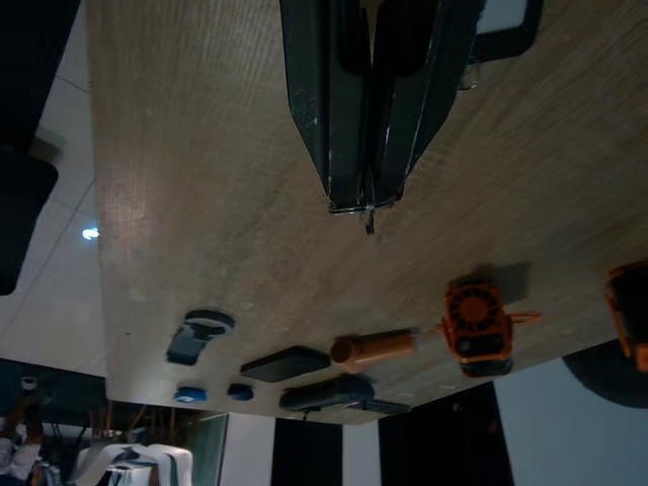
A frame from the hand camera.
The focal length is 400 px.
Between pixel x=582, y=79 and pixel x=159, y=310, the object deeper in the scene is pixel x=159, y=310.
